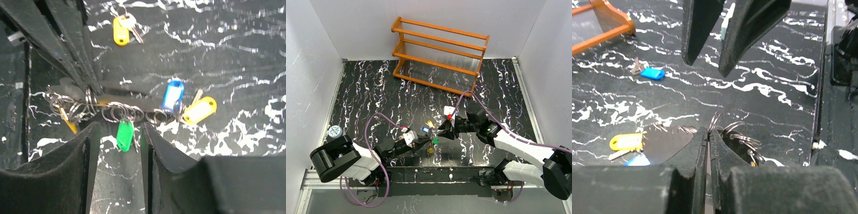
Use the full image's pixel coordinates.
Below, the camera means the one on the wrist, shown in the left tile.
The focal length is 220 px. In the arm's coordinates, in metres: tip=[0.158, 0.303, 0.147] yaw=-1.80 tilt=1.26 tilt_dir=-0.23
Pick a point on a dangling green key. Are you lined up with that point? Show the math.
Dangling green key: pixel (124, 134)
Spot straight below the gripper: (125, 153)
Gap right in the picture ~ 0.000 m
Gap up in the picture ~ 0.021 m
Picture right, in the arm's axes = (cos(yaw), sin(yaw)) = (cos(-1.80), sin(-1.80)) = (-0.227, -0.974)
Picture up, in the arm's axes = (-sin(yaw), cos(yaw)) = (0.974, -0.227)
Move = gap right * picture right + gap up * picture up = 0.000 * (-0.227, -0.974) + 0.021 * (0.974, -0.227) = (0.020, -0.005) m
Target = tip + move = (0.158, 0.303) + (0.020, -0.005) = (0.178, 0.298) m
Distance to move = sqrt(0.020**2 + (-0.005)**2) = 0.021 m
Lined up (within 0.02 m)? 0.021 >= 0.02, so no
